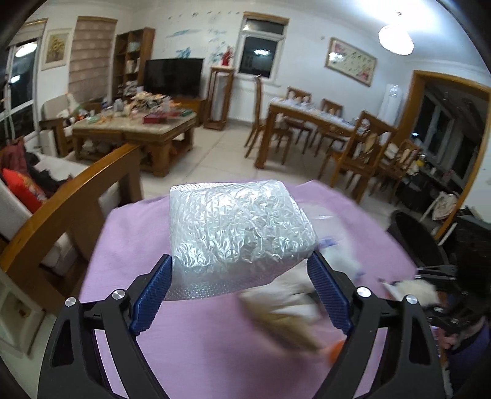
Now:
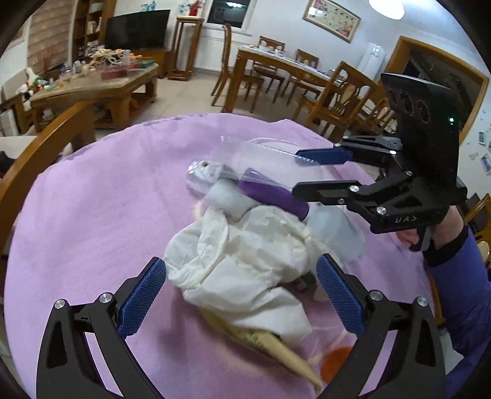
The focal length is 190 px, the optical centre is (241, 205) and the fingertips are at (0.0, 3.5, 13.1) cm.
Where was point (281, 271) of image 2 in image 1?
[303, 284]
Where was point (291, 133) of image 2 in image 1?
[316, 194]
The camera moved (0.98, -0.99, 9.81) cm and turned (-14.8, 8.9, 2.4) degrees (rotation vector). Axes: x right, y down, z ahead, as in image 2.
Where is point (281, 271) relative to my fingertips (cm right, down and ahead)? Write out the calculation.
In image 1: (303, 284)
Lens distortion: too large to triangulate
Estimated depth: about 11.2 cm
Right of the camera: about 2.5 cm
Down from the camera: about 4.1 cm
Offset = (right, down, depth) - fingertips = (2.5, 4.1, 11.2) - (0.0, 3.5, 13.1) = (2.5, 0.6, -1.9) cm
Would closing now pinch that exact spot? maybe
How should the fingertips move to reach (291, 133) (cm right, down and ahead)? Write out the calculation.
In image 1: (316, 194)
Lens distortion: too large to triangulate
Estimated depth: about 29.3 cm
Right of the camera: about 8.3 cm
Down from the camera: about -12.0 cm
Offset = (right, down, depth) - fingertips = (8.3, -12.0, 29.3) - (0.0, 3.5, 13.1) = (8.3, -15.5, 16.2) cm
Would closing now pinch that exact spot? no
